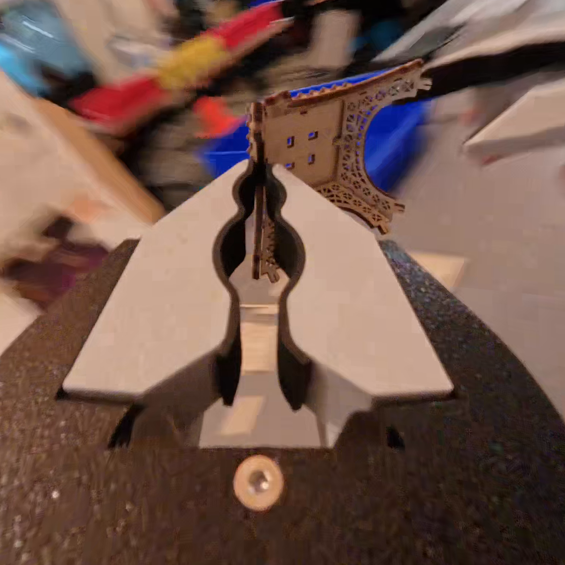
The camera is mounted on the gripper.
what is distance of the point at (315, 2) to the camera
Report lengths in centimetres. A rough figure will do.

Maybe 288 centimetres.

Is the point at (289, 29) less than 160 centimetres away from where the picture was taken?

nope

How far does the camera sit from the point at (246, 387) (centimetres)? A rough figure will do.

It's 39 centimetres away.

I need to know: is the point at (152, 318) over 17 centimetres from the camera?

nope

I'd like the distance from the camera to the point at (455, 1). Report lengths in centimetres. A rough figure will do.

Roughly 107 centimetres from the viewpoint.

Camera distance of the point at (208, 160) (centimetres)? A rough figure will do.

Estimated at 61 centimetres.

